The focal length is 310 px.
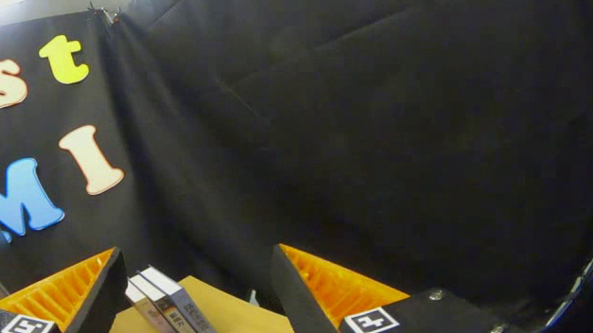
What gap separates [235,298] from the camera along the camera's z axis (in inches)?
30.56

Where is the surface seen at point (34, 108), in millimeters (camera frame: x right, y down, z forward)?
(-951, -214, 779)

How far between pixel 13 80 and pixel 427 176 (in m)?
1.422

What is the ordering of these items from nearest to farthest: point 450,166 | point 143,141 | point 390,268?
point 450,166
point 390,268
point 143,141

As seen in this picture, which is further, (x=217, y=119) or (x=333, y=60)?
(x=217, y=119)

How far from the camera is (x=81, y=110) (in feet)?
3.028

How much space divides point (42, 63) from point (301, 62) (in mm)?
1050

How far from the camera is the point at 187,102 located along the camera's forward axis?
3.139ft

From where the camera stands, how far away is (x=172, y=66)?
92.4 cm

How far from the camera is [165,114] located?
39.52 inches

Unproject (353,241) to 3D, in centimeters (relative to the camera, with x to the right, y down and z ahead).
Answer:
(18.3, 25.6, 88.3)

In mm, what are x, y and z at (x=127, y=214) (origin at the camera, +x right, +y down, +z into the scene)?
(-589, 219, 954)

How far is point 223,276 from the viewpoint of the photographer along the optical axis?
1115 millimetres

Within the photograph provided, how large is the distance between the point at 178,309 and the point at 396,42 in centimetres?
75.4

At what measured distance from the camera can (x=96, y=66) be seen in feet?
3.289

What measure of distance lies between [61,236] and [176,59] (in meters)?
0.822

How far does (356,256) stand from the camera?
35.39 inches

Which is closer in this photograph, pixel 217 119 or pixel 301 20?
pixel 301 20

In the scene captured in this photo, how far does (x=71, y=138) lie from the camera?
870 millimetres

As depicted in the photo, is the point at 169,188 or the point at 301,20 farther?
the point at 169,188

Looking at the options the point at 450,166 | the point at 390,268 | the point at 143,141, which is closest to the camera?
the point at 450,166

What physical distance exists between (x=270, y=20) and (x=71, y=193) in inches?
36.12

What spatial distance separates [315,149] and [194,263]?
28.70 inches
